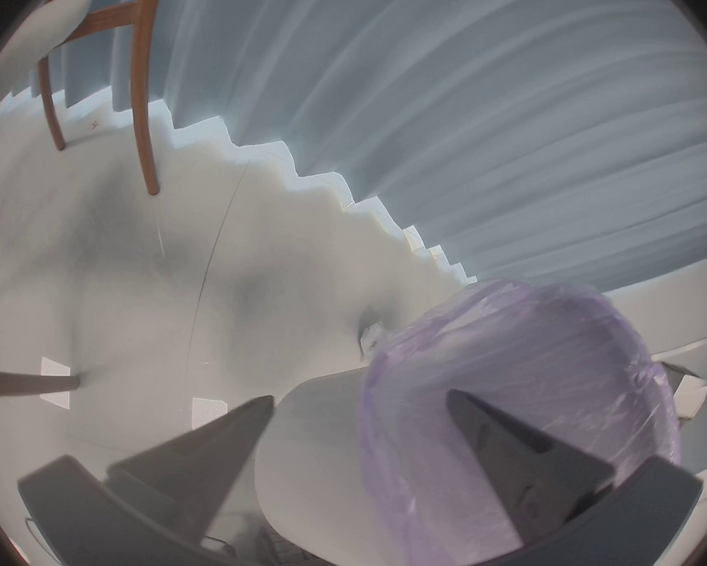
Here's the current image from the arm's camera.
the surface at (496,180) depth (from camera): 52.0 cm
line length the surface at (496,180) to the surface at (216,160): 77.5 cm
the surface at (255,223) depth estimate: 49.5 cm
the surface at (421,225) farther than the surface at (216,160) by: 37.0 cm
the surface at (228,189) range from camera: 46.6 cm
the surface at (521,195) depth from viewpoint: 56.6 cm
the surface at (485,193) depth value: 58.2 cm
